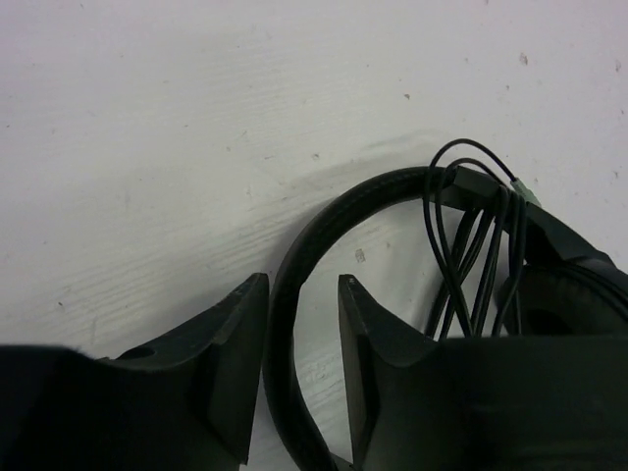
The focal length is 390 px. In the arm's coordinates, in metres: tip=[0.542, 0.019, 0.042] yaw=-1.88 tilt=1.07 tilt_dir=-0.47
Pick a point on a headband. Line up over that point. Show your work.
Headband: pixel (324, 212)
Spot straight below the gripper: (298, 283)
Error right in the image ≈ 0.010 m
Error up in the image ≈ 0.030 m
Image right, in the arm's axes = (cos(yaw), sin(yaw)) = (cos(-1.88), sin(-1.88)) = (-0.304, -0.953)
Image up, in the arm's axes = (-sin(yaw), cos(yaw)) = (0.953, -0.304)
Move = error right · image right + error up · image up = 0.010 · (-0.304, -0.953) + 0.030 · (0.953, -0.304) = (0.026, -0.019) m
Goal = tip + move = (0.542, 0.019) + (0.026, -0.019) = (0.568, 0.000) m
Length of the move = √(0.026² + (-0.019)²) = 0.032 m
Lined up already (within 0.02 m)? 0.032 ≥ 0.02, so no
